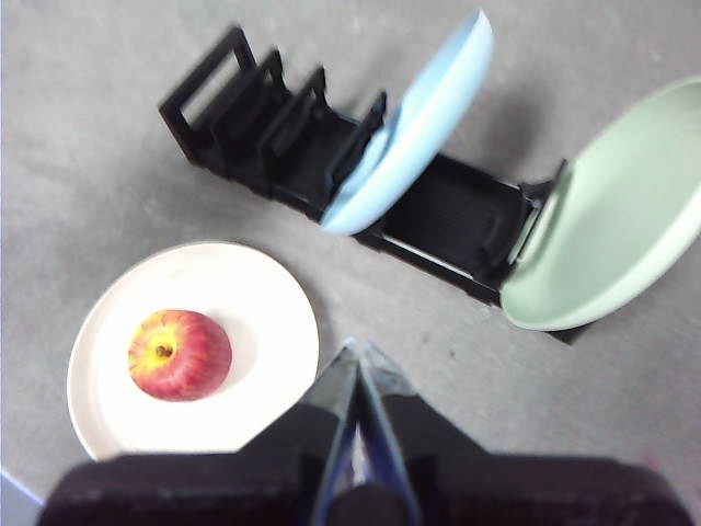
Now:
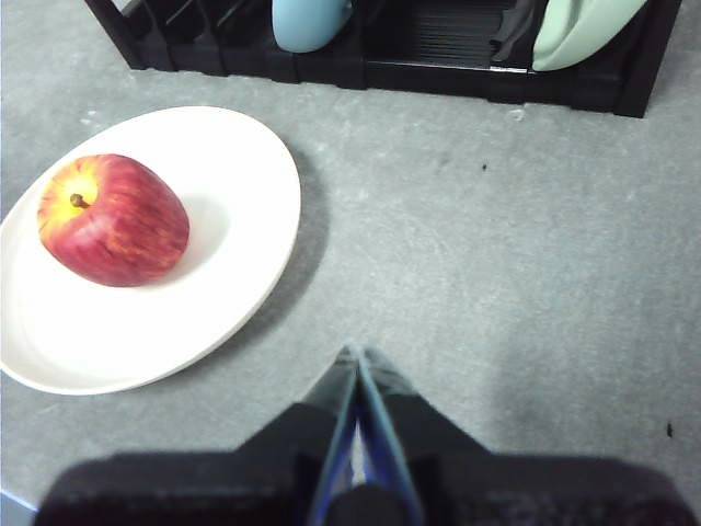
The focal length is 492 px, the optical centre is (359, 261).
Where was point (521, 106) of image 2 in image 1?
[489, 307]
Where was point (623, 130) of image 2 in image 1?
[554, 352]
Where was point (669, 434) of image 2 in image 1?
out of view
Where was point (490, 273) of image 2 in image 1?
hidden
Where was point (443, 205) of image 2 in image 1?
[416, 380]
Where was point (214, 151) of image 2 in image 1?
[255, 284]
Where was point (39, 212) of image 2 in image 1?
[130, 352]
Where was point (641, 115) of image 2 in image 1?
[569, 342]
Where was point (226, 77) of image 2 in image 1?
[270, 201]
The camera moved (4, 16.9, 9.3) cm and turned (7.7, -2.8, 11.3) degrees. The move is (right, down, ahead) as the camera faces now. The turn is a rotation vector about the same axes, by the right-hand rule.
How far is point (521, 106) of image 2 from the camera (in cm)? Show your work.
Same point in image 1: (489, 307)
Lens distortion: small
With the camera's turn undone = (489, 307) rotated by (-7.7, 2.8, -11.3) degrees = (531, 346)
Parallax in y = 346 − 106 = 240 px
Pixels from centre = 346 − 261 = 85 px
Depth = (focal length × move down − pixels from centre × move ahead) / parallax = (492 × 16.9 − 85 × 9.3) / 240 = (8314.8 − 790.5) / 240 = 7524.3 / 240 = 31.4 cm
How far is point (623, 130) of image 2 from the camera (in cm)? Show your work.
Same point in image 1: (554, 352)
Lens distortion: small
With the camera's turn undone = (554, 352) rotated by (-7.7, 2.8, -11.3) degrees = (610, 380)
Parallax in y = 380 − 130 = 250 px
Pixels from centre = 380 − 261 = 119 px
Depth = (focal length × move down − pixels from centre × move ahead) / parallax = (492 × 16.9 − 119 × 9.3) / 250 = (8314.8 − 1106.7) / 250 = 7208.1 / 250 = 28.8 cm
